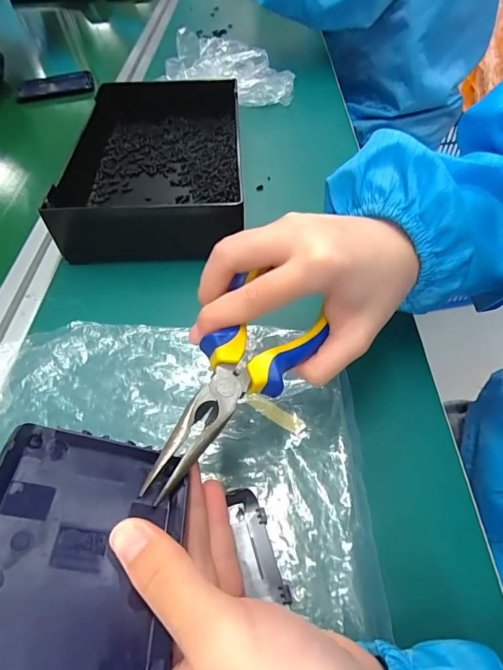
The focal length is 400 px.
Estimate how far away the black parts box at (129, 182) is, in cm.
41.6
